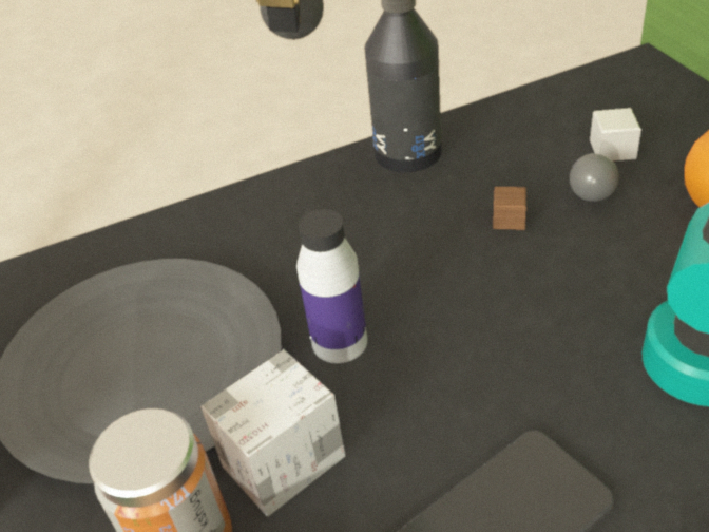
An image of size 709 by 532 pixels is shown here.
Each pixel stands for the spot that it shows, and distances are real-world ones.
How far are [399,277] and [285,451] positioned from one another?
218mm

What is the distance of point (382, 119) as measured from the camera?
2.494 ft

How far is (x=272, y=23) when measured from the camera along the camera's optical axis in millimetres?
531

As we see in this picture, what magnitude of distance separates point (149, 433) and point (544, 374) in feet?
0.937

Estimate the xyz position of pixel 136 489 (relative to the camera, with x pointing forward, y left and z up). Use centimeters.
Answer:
(44.4, 11.6, -11.8)

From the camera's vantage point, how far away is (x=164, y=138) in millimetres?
2312

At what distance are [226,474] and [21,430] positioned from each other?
15.2cm

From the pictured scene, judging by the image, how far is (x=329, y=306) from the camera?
1.922ft

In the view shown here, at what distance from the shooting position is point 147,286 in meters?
0.691

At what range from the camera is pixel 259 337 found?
0.634 meters

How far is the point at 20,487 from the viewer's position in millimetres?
575

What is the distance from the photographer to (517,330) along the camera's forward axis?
0.634 metres

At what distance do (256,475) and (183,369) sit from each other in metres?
0.151

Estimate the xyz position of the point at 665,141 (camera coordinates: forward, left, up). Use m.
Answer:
(0.788, -0.296, 0.118)

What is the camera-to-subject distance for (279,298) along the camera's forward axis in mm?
685

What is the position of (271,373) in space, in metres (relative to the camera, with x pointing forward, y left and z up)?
(0.537, 0.053, -0.069)

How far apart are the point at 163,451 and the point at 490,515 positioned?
0.204 meters
